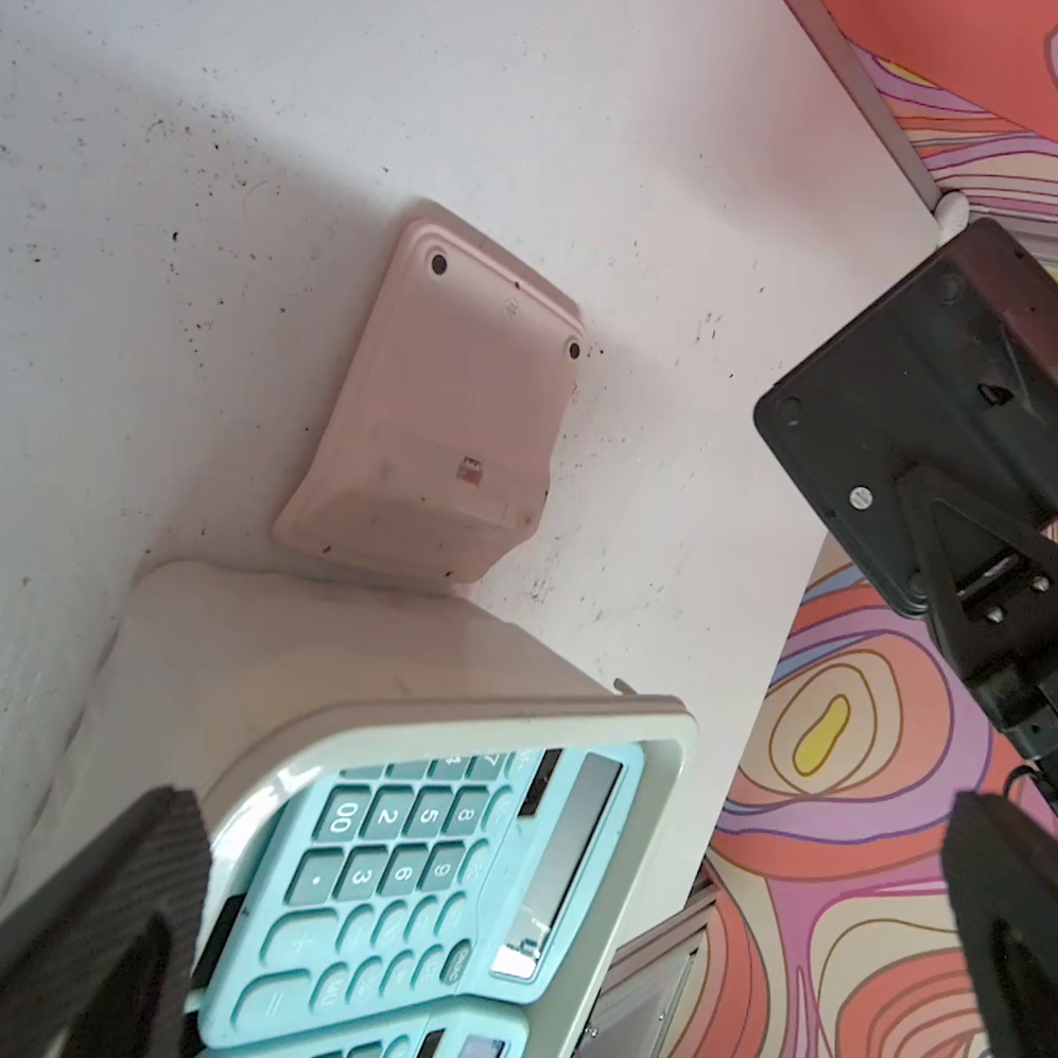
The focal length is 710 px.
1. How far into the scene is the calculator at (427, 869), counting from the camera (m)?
about 0.265 meters
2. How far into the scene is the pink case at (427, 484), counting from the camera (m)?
about 0.306 meters
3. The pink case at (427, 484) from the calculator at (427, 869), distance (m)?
about 0.138 meters
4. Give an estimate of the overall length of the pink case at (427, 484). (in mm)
about 149 millimeters
